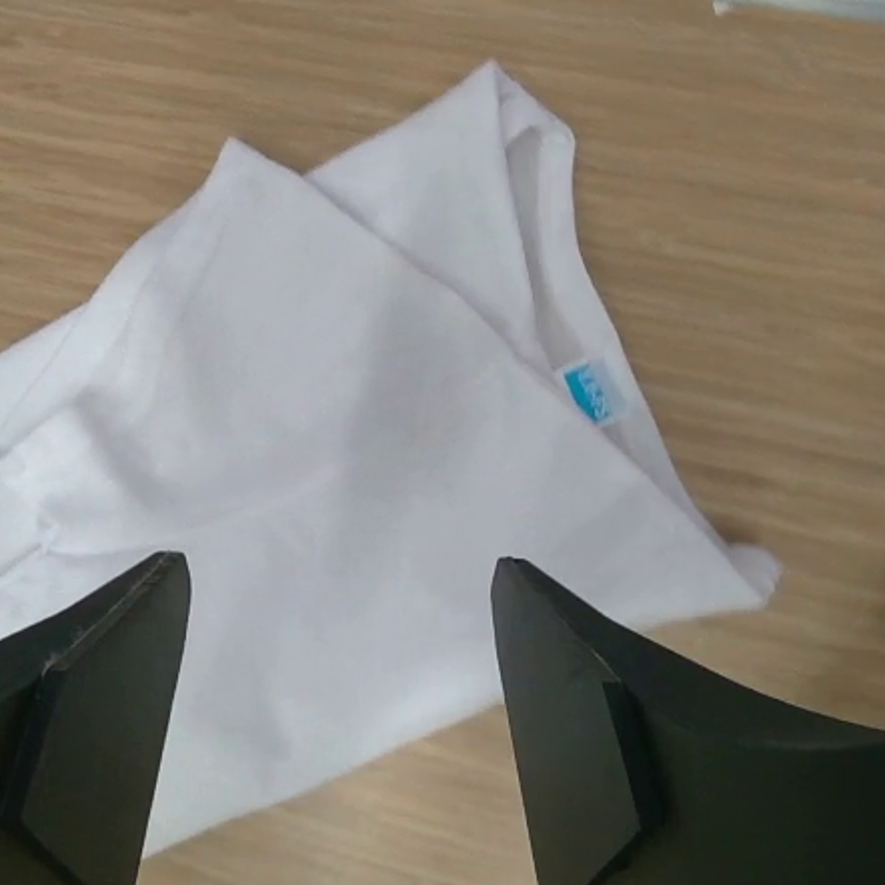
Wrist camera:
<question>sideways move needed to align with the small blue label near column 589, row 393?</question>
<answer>Right by 86 mm.</answer>
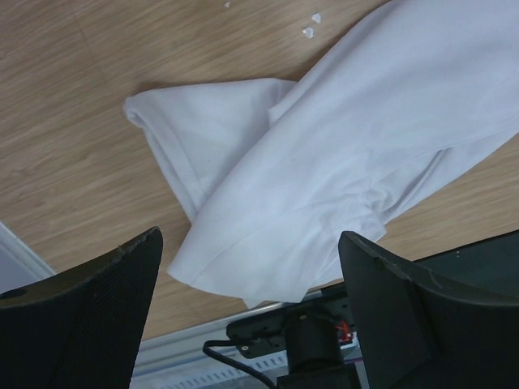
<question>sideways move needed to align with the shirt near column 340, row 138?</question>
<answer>Right by 65 mm.</answer>
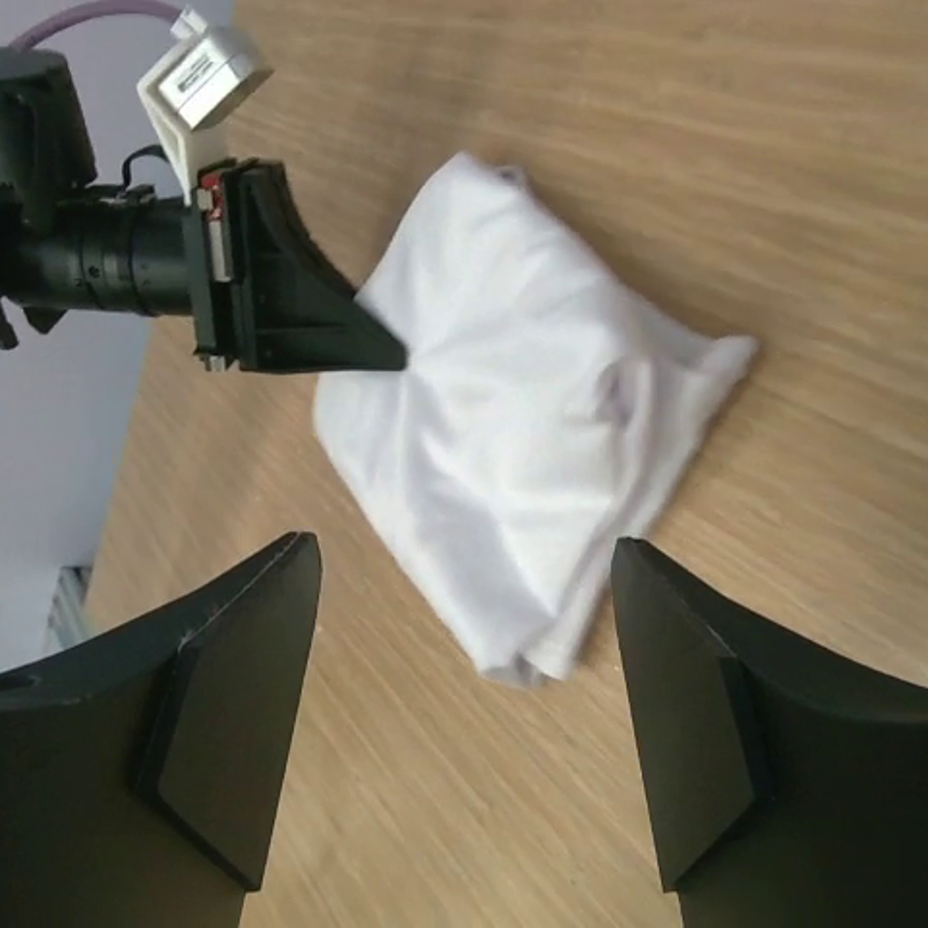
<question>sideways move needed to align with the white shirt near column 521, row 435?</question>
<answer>Right by 23 mm.</answer>
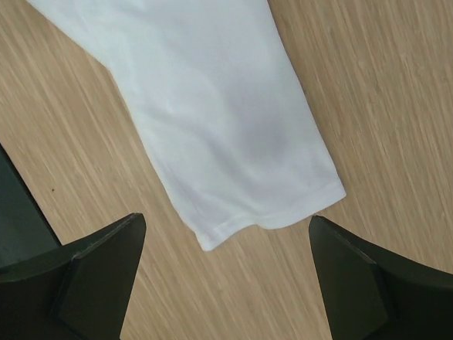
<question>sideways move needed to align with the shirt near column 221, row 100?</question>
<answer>Left by 5 mm.</answer>
